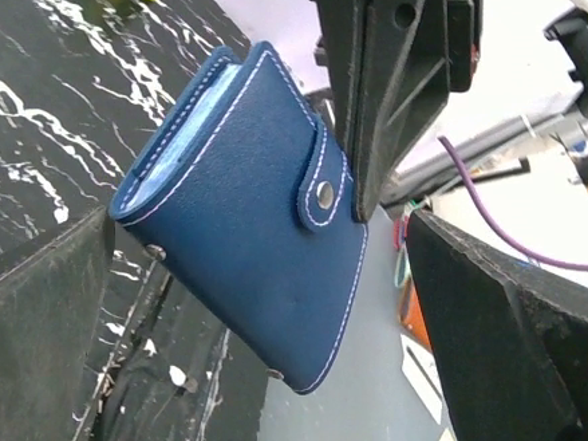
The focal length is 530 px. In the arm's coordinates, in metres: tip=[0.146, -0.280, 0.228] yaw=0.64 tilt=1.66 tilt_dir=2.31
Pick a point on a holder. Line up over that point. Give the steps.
Holder: pixel (236, 232)
Going straight down, the gripper lands at: (243, 229)
Gap right in the image ~ -0.002 m
Gap up in the image ~ -0.001 m
Image right, in the arm's axes = (cos(yaw), sin(yaw)) = (cos(0.64), sin(0.64)) = (0.802, 0.597)
Image up, in the arm's axes = (-sin(yaw), cos(yaw)) = (-0.597, 0.802)
Move = gap right * image right + gap up * image up = -0.002 * (0.802, 0.597) + (-0.001) * (-0.597, 0.802) = (-0.001, -0.002) m
Goal = tip + move = (0.146, -0.280) + (-0.001, -0.002) = (0.145, -0.282) m
Length of the move = sqrt((-0.001)**2 + (-0.002)**2) = 0.002 m
Already lined up (within 0.02 m)? 0.002 < 0.02, so yes
